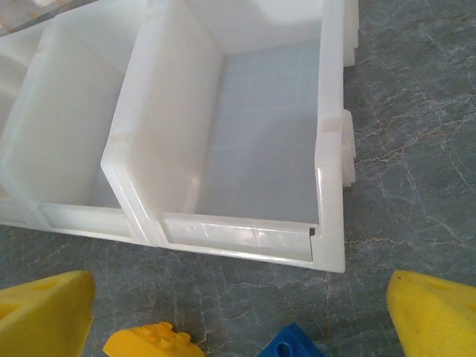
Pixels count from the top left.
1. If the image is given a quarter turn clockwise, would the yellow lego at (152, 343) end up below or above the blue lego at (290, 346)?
above
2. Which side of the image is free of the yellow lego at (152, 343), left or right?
right
